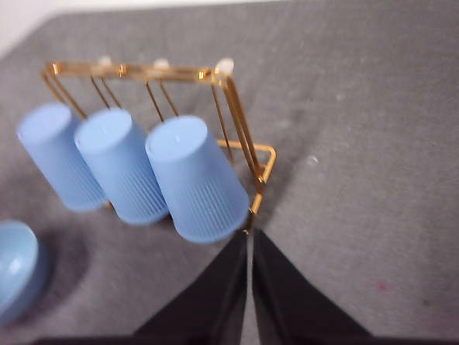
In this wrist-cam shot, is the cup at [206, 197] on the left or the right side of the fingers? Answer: Looks like left.
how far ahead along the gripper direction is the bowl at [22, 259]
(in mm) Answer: It's 246mm.
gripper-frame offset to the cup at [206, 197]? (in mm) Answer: Move 37mm to the left, 70mm down and 166mm forward.
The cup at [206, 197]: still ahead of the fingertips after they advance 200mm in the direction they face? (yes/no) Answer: No.
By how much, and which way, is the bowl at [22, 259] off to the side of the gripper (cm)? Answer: Best guess: 27.3cm to the left.
